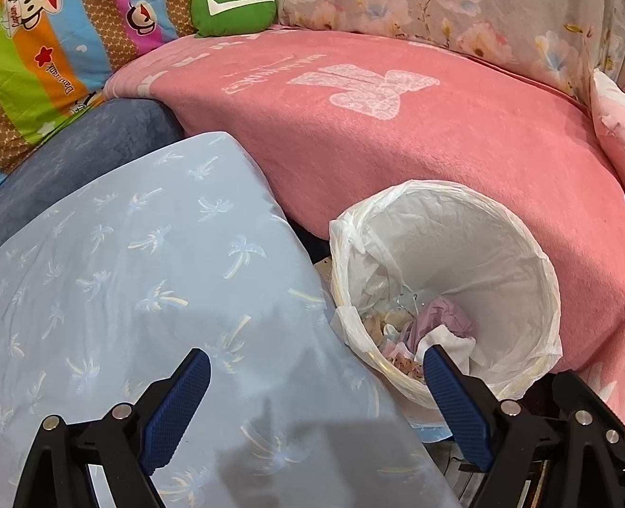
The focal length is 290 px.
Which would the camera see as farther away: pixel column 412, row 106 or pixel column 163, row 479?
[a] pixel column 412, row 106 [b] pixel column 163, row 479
a
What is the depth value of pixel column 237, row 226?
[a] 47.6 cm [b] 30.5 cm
b
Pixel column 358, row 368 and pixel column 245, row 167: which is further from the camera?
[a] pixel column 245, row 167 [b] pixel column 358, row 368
a
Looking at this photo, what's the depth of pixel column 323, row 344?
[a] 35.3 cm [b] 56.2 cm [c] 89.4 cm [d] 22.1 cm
d
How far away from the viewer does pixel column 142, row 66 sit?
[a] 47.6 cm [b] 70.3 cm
b
